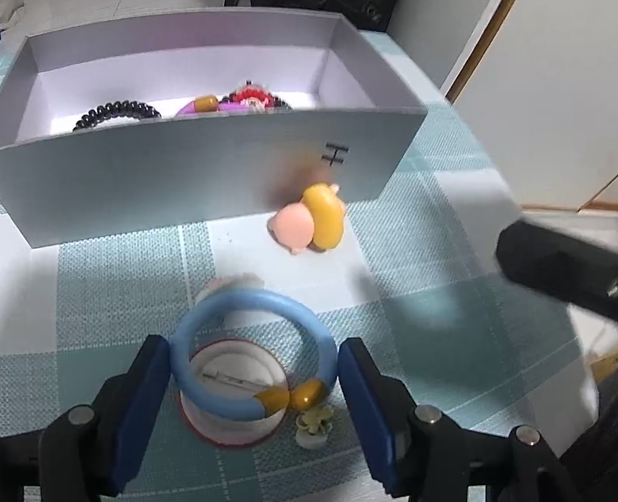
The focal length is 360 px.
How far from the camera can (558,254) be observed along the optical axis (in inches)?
3.13

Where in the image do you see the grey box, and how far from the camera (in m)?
[166,176], 0.125 m

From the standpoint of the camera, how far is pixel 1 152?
0.081 metres

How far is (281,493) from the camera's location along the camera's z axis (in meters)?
0.110

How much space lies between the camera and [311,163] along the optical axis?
0.488 ft

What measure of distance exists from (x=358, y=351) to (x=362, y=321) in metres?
0.048

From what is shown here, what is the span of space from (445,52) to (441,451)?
43.2cm

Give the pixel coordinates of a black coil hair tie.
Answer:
[116,115]

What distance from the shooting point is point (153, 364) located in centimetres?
9.5

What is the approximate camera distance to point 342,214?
0.154m

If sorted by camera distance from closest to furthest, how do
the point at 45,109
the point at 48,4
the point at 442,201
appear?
the point at 45,109 < the point at 442,201 < the point at 48,4

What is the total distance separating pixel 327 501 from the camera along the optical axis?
113mm

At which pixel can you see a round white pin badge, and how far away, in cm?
(254, 367), 13.0 cm

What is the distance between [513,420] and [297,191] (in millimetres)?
160

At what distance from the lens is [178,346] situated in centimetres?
11.6

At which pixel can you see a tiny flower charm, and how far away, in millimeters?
(314, 424), 120 millimeters

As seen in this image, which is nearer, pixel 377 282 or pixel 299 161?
pixel 299 161

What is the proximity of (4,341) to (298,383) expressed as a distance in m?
0.124

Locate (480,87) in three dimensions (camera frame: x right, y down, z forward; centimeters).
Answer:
(23.1, -20.9, 39.4)

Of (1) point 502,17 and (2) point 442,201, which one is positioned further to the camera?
(1) point 502,17

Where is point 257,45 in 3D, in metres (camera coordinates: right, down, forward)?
(-0.026, -0.120, 0.184)
